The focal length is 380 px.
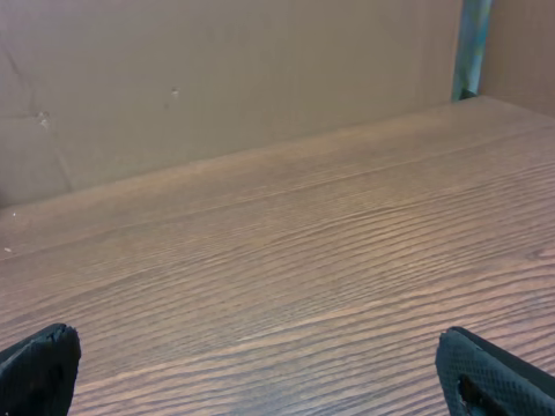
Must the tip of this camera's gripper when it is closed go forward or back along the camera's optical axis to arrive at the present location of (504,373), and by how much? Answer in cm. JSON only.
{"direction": "back", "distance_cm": 2.3}

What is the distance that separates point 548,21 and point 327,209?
433 mm

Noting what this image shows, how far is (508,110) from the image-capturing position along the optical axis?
0.623 metres

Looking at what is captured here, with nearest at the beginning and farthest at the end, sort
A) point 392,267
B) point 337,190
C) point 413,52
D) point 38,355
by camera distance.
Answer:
point 38,355 < point 392,267 < point 337,190 < point 413,52

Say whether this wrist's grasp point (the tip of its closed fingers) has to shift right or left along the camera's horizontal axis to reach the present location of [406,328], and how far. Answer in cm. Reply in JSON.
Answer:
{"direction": "right", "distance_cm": 10.2}

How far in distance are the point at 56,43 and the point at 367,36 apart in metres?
0.448

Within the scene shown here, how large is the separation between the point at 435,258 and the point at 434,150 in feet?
0.766

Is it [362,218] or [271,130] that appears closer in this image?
[362,218]

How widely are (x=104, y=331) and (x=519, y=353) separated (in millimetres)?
321

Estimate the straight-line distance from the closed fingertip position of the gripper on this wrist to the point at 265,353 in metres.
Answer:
0.203

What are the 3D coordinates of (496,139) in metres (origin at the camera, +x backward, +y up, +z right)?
(-0.539, 0.097, 0.308)

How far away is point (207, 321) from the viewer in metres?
0.316

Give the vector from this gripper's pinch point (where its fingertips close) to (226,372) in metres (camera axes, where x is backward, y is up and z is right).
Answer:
(-0.178, -0.086, -0.033)

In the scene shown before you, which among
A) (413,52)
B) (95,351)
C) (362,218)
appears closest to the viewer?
(95,351)

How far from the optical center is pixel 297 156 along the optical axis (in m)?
0.577

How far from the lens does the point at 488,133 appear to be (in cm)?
55.7

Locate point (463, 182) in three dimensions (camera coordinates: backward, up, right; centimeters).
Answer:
(-45.5, 3.1, 22.0)

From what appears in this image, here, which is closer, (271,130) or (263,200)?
(263,200)

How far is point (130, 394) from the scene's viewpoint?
0.266 metres

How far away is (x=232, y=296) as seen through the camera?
33.9 centimetres

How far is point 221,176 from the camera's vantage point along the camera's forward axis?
55.1cm

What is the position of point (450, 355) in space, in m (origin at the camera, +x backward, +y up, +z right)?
(-0.091, -0.035, 0.041)

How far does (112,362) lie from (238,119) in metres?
0.409

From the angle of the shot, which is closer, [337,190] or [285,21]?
[337,190]

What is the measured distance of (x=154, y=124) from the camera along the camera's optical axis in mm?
565

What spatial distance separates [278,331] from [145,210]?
0.277 meters

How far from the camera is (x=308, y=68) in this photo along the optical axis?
1.925 feet
